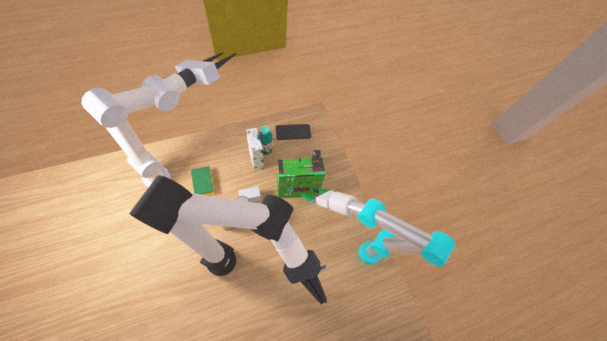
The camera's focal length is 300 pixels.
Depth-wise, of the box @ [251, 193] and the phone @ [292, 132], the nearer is the box.
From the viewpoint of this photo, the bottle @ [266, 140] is 1153 mm away.
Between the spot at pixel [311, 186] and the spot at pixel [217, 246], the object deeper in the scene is the spot at pixel [311, 186].
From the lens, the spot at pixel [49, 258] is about 1006 mm away.
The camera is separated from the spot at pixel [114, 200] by 1109 mm.
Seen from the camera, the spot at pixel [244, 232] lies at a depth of 1103 mm.
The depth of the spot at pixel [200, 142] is 1245 mm.
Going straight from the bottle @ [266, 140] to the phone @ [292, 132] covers 180 mm.
